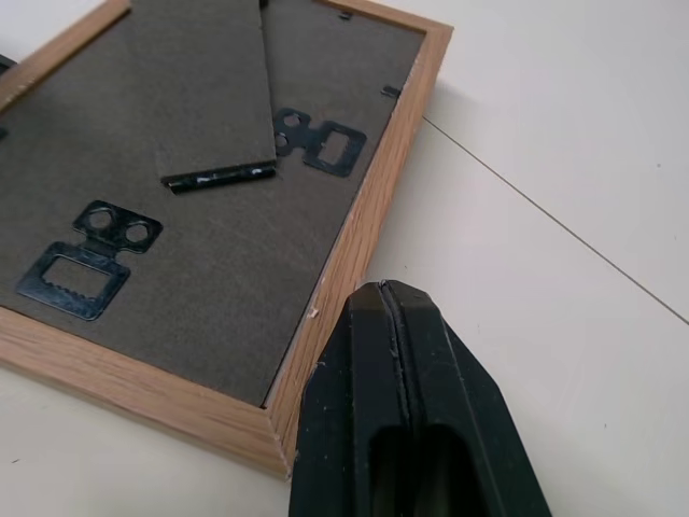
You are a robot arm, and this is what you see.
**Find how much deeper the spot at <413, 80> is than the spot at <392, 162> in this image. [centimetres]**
~2.6 cm

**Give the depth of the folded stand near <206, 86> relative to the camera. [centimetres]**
~14.2 cm

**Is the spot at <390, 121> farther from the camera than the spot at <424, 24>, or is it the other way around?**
the spot at <424, 24>

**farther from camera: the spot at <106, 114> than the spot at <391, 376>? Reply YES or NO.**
YES

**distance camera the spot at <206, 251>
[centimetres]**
~11.3 cm

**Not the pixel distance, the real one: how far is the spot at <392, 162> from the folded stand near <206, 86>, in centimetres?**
~6.8 cm

